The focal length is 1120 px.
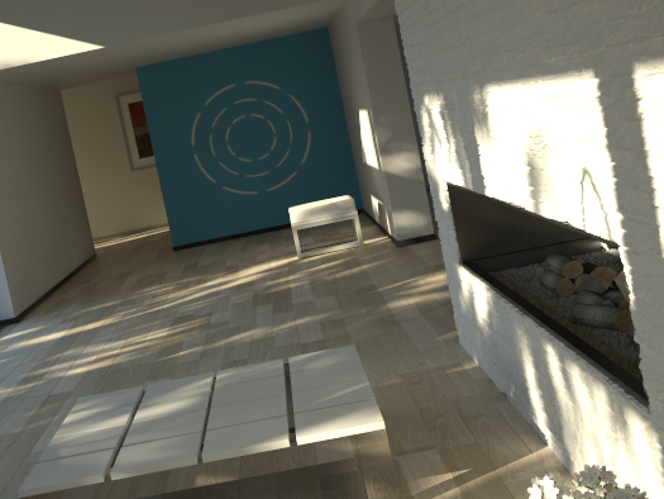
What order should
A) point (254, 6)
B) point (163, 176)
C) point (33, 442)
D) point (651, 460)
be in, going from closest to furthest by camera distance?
point (651, 460) → point (33, 442) → point (254, 6) → point (163, 176)

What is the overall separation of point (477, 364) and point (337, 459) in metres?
1.83

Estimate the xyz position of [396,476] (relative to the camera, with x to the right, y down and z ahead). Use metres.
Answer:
(0.22, 0.80, 4.04)

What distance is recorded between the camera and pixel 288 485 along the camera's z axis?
4142mm

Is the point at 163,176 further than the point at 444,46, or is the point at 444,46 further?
the point at 163,176

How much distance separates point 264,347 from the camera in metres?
6.67

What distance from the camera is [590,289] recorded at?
4.15 meters

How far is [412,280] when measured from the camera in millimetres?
8008

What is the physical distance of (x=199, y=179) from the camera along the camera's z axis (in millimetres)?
13070

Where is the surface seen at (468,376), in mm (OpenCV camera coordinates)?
(613, 575, 5194)

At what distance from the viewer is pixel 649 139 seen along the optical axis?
2329 mm

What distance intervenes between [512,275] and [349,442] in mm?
1734

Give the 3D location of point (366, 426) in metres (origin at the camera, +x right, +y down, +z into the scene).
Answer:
(0.11, 0.57, 3.66)

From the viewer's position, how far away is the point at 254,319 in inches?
301

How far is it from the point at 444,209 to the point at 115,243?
10966 millimetres

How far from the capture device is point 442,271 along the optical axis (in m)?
8.15

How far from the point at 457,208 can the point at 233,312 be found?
3.20 metres

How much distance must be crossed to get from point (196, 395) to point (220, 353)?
7.43ft

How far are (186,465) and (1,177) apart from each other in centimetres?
717

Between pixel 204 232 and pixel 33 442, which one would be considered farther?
pixel 204 232

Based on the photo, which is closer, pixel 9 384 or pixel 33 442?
pixel 33 442

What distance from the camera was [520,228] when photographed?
17.4ft

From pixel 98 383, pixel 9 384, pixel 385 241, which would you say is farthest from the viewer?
pixel 385 241
